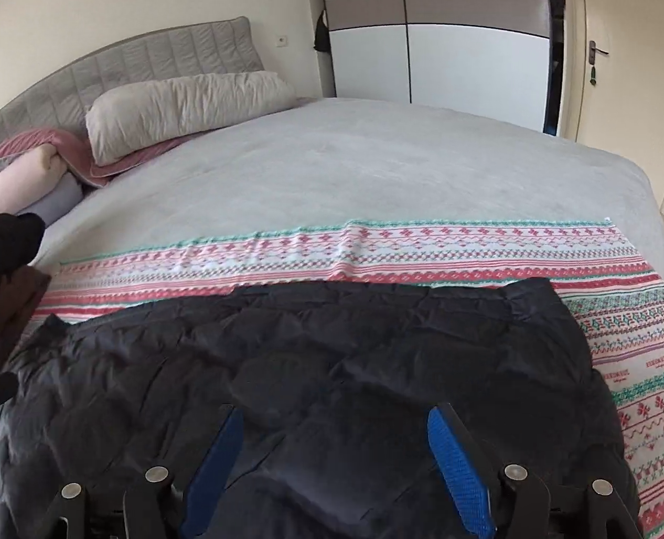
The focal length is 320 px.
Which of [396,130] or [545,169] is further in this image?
[396,130]

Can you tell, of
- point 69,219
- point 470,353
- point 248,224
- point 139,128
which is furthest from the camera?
point 139,128

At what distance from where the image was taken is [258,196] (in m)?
0.598

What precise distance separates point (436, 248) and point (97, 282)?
54.1 centimetres

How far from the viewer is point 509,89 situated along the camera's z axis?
5.004 ft

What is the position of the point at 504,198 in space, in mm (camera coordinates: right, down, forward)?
(306, -138, 515)

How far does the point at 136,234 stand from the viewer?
0.560 meters

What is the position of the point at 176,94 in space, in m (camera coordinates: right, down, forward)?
(-0.592, -0.704, 1.017)

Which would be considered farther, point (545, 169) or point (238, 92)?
point (238, 92)

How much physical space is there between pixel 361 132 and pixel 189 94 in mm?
725

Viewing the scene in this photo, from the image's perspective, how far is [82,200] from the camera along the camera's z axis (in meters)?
0.907

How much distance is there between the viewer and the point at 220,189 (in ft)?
2.162

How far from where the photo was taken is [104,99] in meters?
0.868

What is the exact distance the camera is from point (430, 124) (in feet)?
3.022

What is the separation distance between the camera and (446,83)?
1.761 metres

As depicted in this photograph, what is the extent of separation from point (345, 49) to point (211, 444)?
2620mm

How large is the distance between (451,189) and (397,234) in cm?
19.2
